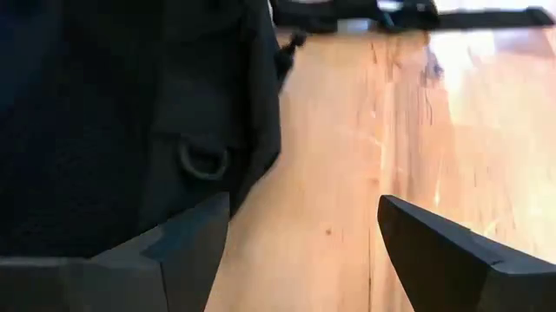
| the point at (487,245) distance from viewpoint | 65 millimeters |
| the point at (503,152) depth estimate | 186 millimeters |
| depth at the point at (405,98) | 215 millimeters |
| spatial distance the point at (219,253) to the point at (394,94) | 184 millimeters |
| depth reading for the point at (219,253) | 93 millimeters |
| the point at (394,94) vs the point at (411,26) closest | the point at (394,94) |
